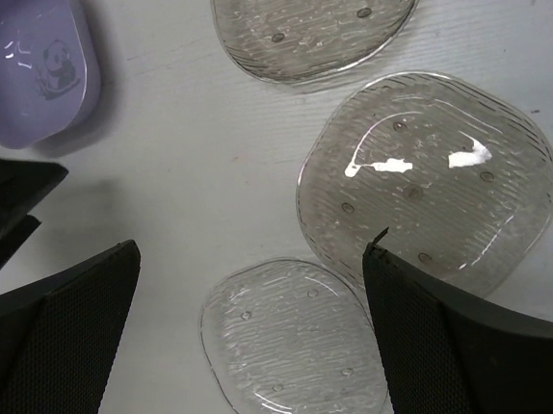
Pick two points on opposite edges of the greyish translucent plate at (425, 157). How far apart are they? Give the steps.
Real span ≈ 15.2 cm
Edge pixels: (321, 134), (528, 250)
Apparent span = √((528 - 321)² + (250 - 134)²) = 237 px
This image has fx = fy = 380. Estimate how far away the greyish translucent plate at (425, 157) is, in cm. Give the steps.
Depth = focal length · real span / apparent span = 380 · 15.2 / 237 = 24.4 cm
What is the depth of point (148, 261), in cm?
34.8
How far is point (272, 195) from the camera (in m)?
0.293
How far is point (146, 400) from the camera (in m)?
0.373
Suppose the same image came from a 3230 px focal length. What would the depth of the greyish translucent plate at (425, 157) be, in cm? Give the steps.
Depth = focal length · real span / apparent span = 3230 · 15.2 / 237 = 207.2 cm
